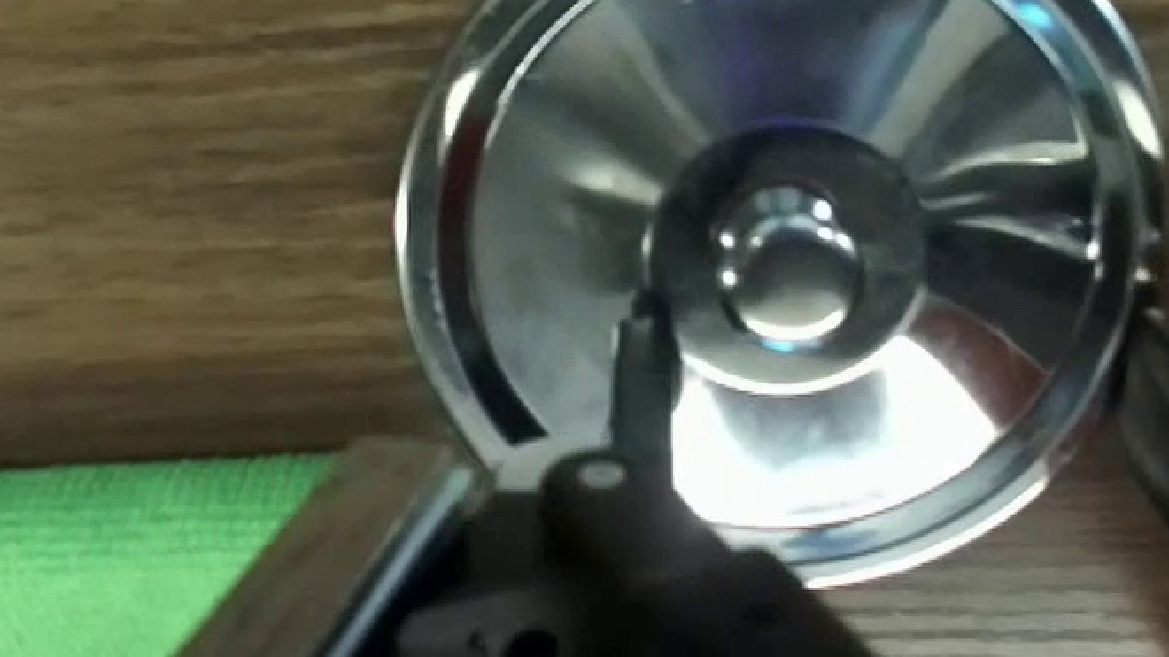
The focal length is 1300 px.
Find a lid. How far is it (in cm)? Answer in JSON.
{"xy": [792, 108], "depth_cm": 15.9}
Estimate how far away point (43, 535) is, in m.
0.168
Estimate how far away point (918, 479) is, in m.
0.176
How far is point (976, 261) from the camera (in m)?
0.166
